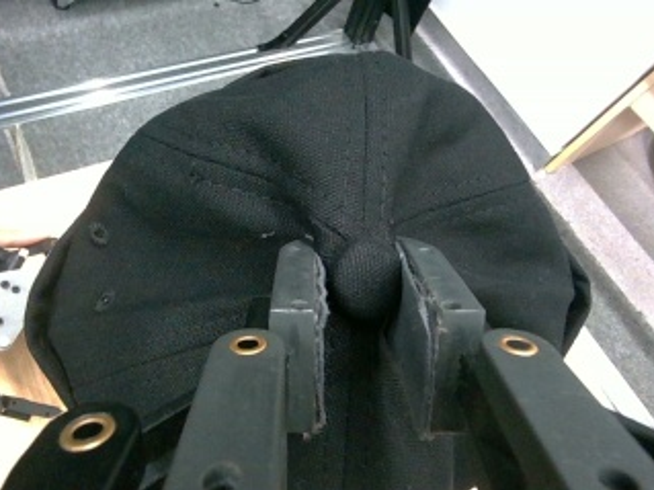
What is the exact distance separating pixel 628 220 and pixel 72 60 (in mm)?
1829

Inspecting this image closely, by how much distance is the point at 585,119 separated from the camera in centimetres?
133.5

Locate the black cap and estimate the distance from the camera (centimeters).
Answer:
(314, 206), 10.7 centimeters

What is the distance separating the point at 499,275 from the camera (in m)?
0.129

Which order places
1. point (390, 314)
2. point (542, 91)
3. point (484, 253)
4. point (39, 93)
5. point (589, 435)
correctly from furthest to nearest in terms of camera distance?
1. point (542, 91)
2. point (39, 93)
3. point (484, 253)
4. point (390, 314)
5. point (589, 435)

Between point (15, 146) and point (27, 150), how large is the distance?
0.031 meters

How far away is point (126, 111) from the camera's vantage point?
4.061ft

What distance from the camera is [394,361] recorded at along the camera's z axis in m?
0.097

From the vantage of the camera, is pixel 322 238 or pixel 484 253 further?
pixel 484 253

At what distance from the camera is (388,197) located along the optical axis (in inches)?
4.40

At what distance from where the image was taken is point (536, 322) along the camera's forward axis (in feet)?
0.416

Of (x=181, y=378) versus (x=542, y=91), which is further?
(x=542, y=91)

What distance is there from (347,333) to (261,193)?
0.043 m

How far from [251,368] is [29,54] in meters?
1.537

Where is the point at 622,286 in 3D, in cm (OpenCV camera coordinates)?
(90.8, 12.6, 138.4)

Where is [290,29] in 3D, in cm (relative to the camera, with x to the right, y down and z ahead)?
(-11.8, -68.5, 141.0)

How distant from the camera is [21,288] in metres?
0.279

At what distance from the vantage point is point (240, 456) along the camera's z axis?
50 mm
